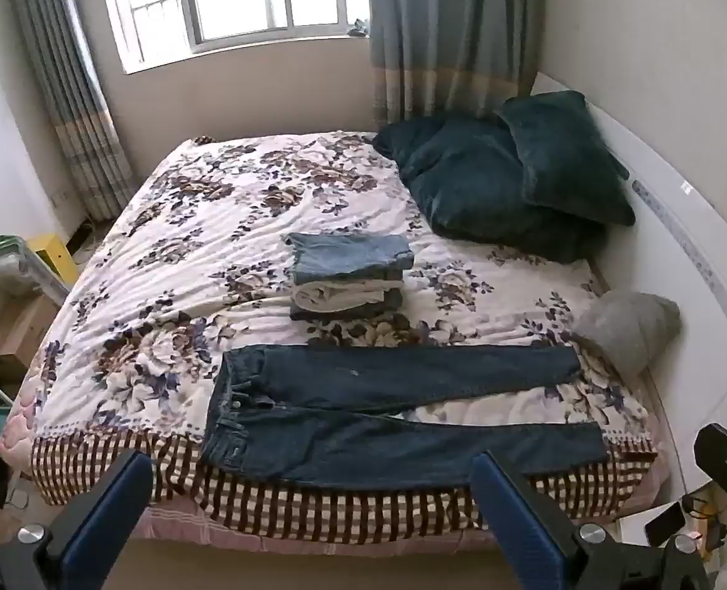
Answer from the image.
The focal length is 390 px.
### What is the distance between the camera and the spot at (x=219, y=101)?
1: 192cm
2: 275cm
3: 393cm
1

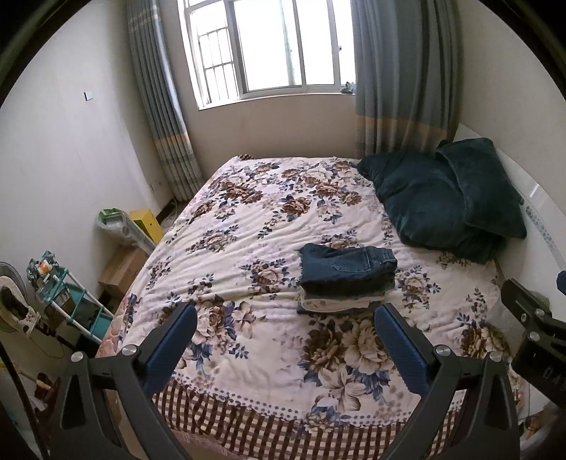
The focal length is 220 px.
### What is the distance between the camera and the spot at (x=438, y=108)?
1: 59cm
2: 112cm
2

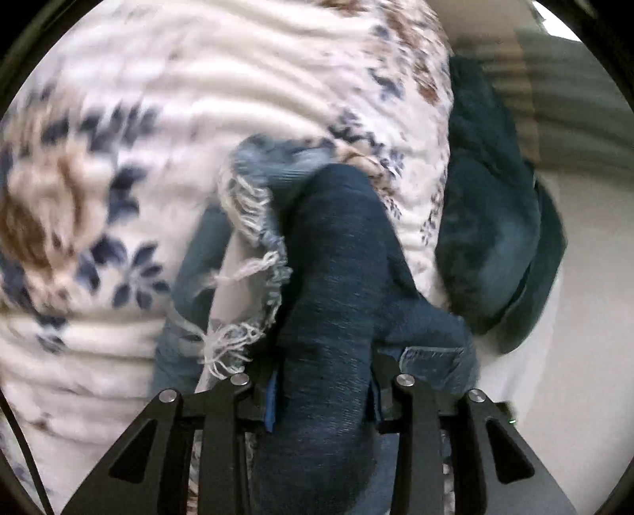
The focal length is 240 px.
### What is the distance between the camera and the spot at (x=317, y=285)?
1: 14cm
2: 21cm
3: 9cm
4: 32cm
3

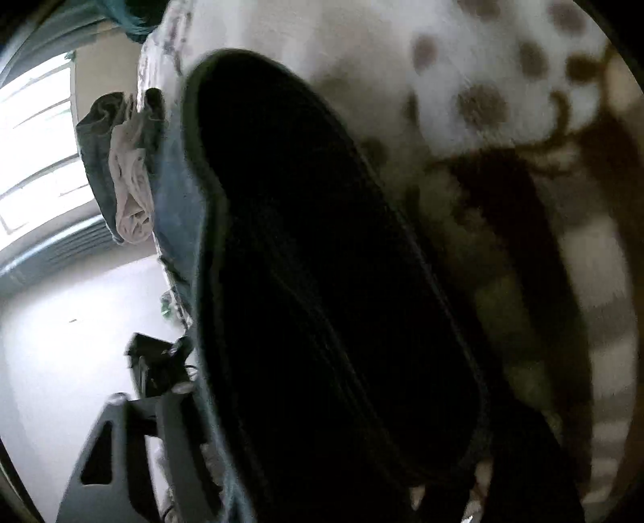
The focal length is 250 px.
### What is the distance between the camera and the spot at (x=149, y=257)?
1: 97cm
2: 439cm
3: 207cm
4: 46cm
3

